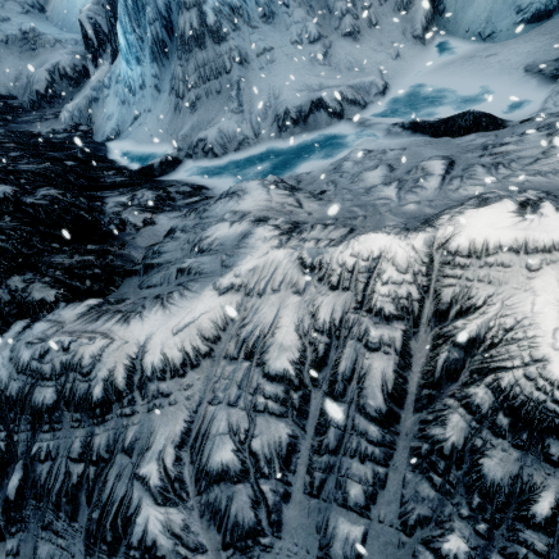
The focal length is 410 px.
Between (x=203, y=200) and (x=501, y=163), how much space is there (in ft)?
15.7

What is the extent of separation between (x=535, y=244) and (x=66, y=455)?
170 inches

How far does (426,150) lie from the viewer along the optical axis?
7.07 m

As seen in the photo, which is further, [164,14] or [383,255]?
[164,14]

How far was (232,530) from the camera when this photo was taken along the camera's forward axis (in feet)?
10.1

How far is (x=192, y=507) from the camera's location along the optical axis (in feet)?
10.6

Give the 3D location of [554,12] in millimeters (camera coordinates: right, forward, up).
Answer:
(5978, 9723, 5838)

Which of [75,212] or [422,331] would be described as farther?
[75,212]

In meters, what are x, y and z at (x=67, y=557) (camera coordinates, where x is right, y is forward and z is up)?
(-1.91, 3.46, -2.50)

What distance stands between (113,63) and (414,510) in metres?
16.2

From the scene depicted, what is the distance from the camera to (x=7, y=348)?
174 inches

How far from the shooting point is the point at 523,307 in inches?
113

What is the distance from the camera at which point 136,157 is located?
37.5 ft

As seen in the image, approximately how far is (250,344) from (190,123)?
8.42 metres

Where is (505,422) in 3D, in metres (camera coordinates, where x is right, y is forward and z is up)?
(1.37, 2.58, -0.88)

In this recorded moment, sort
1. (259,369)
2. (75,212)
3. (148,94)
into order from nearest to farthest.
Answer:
(259,369) < (75,212) < (148,94)

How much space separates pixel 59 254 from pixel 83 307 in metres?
1.82

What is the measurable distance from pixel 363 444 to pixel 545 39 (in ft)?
31.8

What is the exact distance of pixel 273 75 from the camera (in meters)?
10.1

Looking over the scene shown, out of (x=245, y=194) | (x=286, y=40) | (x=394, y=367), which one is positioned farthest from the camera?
(x=286, y=40)

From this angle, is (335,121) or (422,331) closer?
(422,331)

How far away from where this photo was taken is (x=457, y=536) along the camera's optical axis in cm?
255

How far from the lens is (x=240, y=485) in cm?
319
